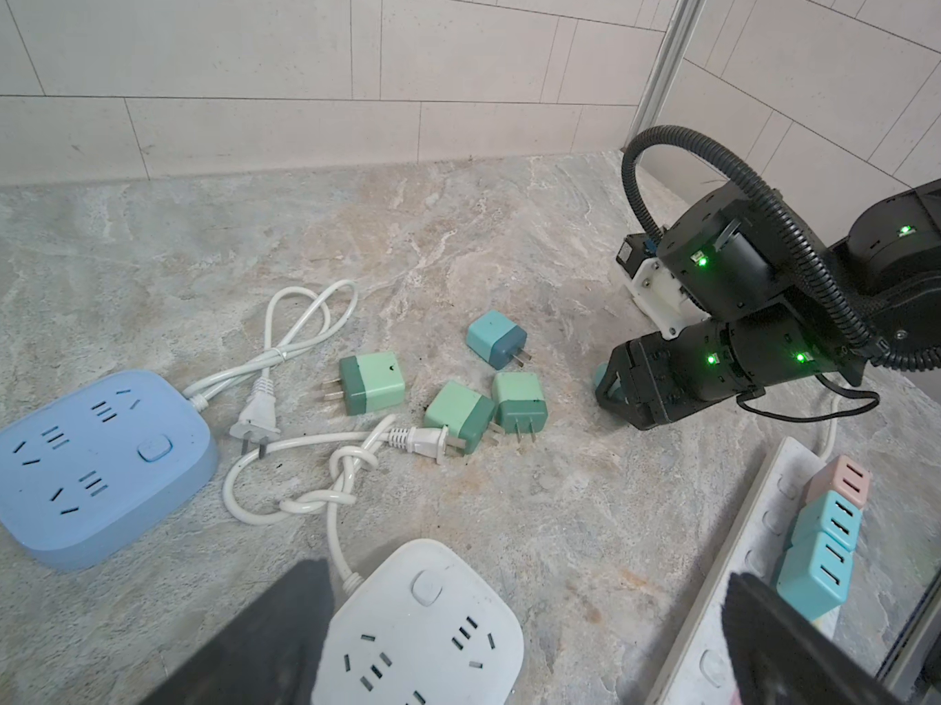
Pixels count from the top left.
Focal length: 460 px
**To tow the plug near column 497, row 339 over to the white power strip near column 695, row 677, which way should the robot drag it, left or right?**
right

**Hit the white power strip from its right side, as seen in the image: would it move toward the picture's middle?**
yes

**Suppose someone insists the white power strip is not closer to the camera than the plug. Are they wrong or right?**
wrong

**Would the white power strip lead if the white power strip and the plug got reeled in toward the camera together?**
yes

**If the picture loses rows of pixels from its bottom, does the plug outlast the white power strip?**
yes

